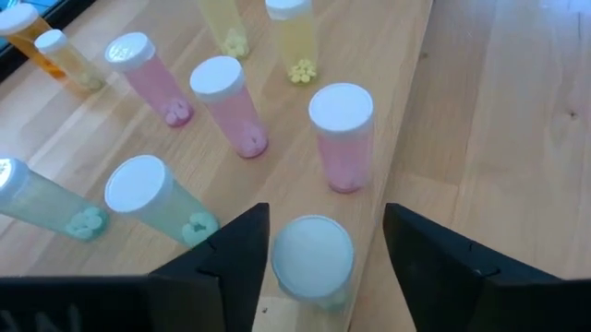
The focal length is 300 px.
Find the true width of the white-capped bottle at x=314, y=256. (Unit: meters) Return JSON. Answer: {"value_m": 0.026}
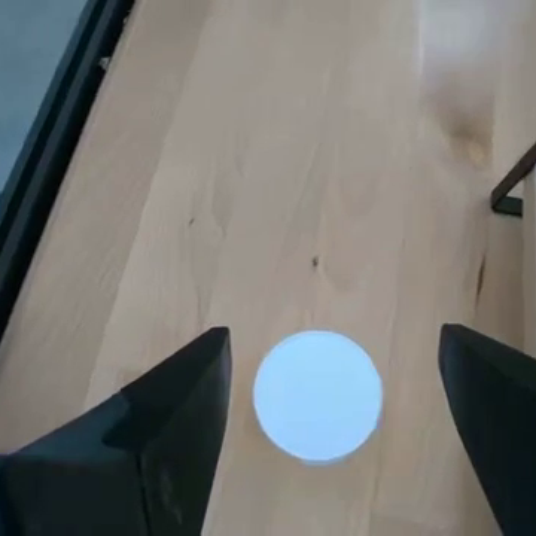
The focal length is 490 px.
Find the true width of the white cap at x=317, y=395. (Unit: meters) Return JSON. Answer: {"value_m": 0.045}
